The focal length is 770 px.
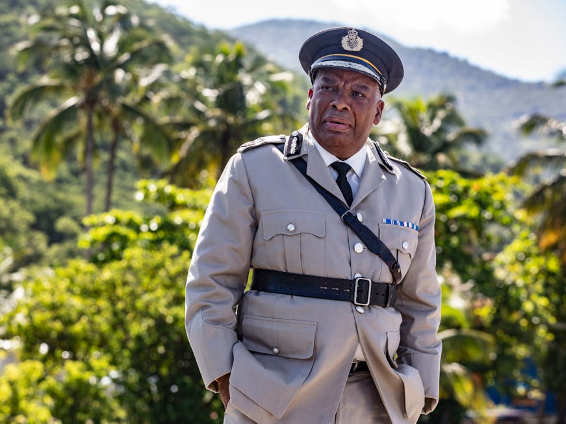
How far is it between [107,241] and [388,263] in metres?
9.41

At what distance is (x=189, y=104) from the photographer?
24.2m

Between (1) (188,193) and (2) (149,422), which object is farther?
(1) (188,193)

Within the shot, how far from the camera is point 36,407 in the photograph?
8352 mm

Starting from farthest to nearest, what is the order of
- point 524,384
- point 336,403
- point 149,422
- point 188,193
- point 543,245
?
point 524,384, point 543,245, point 188,193, point 149,422, point 336,403

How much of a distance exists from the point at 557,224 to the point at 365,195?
63.0 ft

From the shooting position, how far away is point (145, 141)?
923 inches

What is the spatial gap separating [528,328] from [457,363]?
5331 mm

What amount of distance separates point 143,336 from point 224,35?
6870cm

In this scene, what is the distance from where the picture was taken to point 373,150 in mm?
3103

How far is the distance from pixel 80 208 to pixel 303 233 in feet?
133

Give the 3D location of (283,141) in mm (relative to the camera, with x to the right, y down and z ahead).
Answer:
(2, -276, 2995)

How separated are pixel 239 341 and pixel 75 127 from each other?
88.4 ft

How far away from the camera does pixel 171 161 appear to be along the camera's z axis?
80.3ft

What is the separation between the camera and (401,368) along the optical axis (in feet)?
9.24

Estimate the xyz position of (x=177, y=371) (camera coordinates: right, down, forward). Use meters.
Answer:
(-1.17, 1.77, 8.47)

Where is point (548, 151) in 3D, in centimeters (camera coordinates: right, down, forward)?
(766, -175, 2232)

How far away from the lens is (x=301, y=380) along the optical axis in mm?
2599

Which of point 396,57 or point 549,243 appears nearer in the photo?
point 396,57

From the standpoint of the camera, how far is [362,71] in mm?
2839

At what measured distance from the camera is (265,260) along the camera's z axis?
2.76 m

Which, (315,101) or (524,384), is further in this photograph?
(524,384)

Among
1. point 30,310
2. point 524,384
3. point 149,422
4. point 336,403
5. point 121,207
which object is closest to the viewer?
point 336,403
